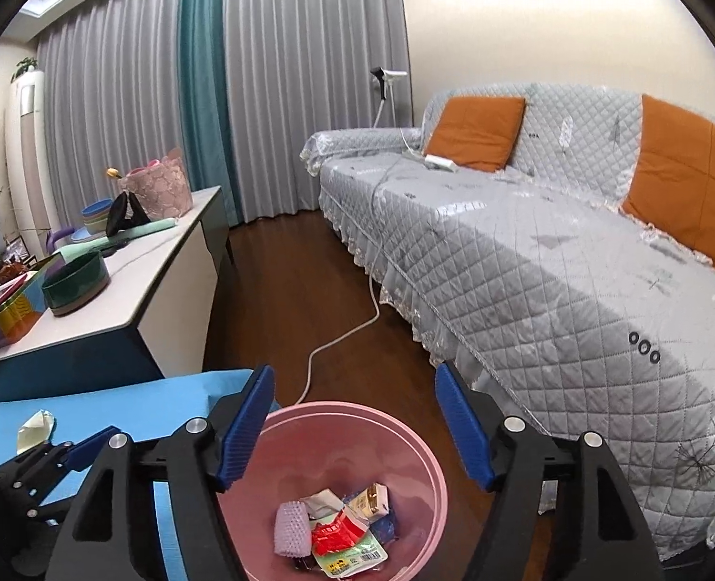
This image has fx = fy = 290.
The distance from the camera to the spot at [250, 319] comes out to 990 mm.
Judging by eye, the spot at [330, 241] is 1558 mm from the camera.
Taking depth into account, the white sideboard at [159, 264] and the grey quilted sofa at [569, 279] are 619 mm apart.
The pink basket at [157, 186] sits 656 mm from the camera.
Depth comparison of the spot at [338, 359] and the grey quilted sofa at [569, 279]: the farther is the spot at [338, 359].
